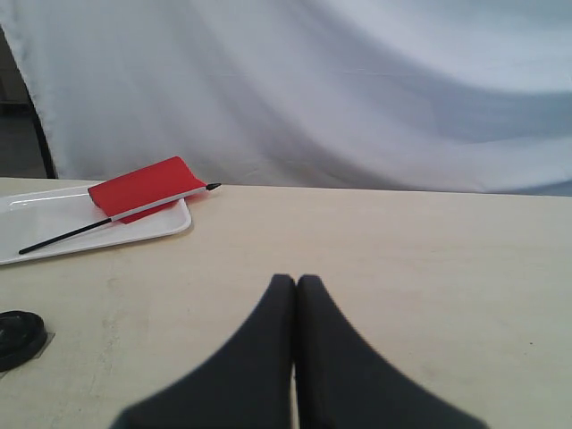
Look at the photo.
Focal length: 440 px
Which is further off, the surface at (x=191, y=301) or the surface at (x=454, y=38)?
Answer: surface at (x=454, y=38)
Which object has the greater depth, the surface at (x=559, y=282) or the surface at (x=218, y=46)?
Answer: surface at (x=218, y=46)
how far is it the surface at (x=191, y=301) to the surface at (x=559, y=282)
(in centimetres) Digits only.
Answer: 39.2
Can you tell how far the surface at (x=250, y=336) is from the camera? (in centimetres) Digits only.
Answer: 8.3
Find the depth of the surface at (x=252, y=38). (in centimetres) Digits only.
Answer: 102.6
Depth estimate for the surface at (x=267, y=302), please. (in centimetres) Digits only.
Answer: 9.8
